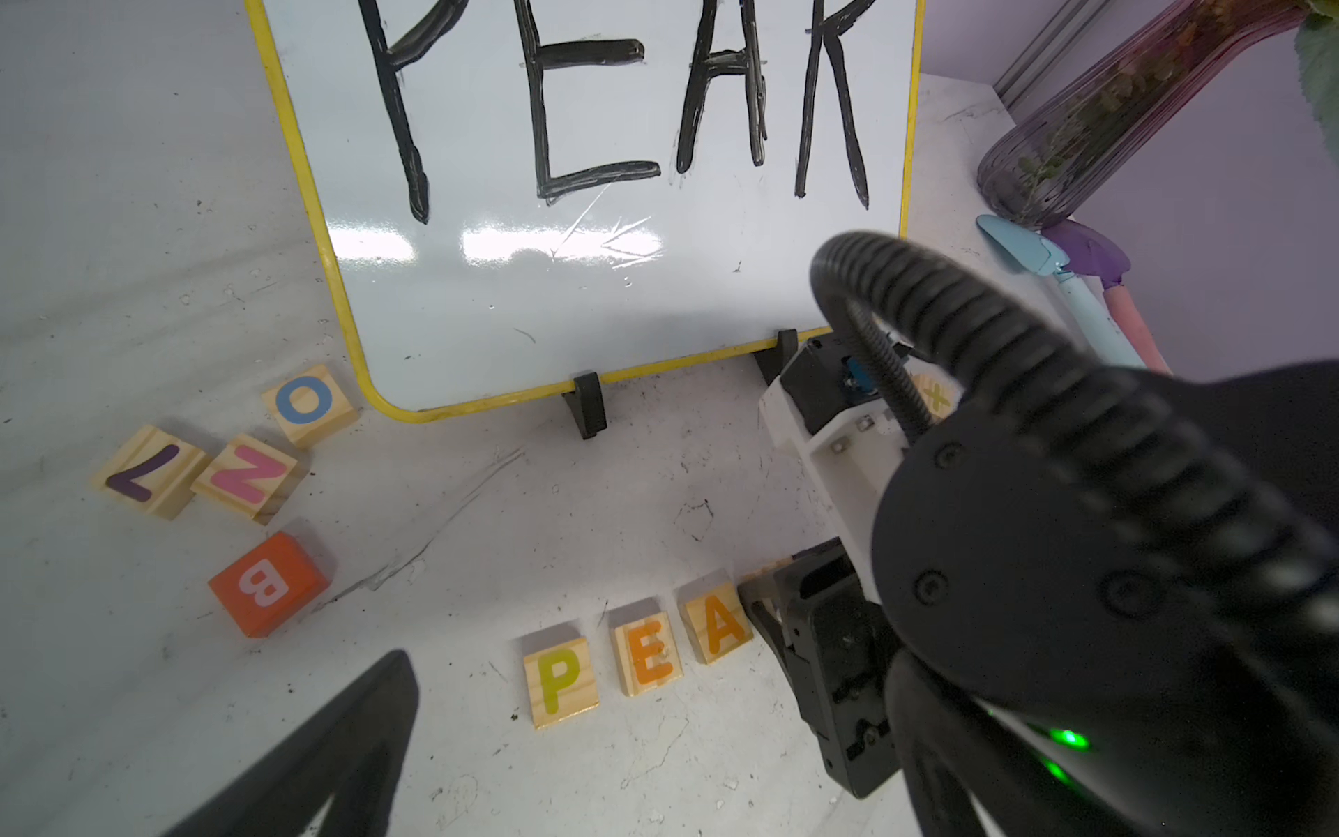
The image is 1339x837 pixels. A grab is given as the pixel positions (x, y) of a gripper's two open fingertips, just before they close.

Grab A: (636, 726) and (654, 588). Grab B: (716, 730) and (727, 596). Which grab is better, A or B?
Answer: A

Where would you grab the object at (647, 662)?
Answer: [[634, 605], [656, 702]]

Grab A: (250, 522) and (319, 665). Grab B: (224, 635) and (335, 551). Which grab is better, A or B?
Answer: B

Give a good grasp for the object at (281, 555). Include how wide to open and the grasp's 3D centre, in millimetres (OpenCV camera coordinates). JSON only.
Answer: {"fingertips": [[161, 589], [379, 579]], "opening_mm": 83, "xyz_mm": [-172, 72, 211]}

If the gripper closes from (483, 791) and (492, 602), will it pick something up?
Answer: No

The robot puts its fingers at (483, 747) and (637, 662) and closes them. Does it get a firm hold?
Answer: No

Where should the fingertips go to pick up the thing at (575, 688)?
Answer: [[550, 627], [569, 737]]

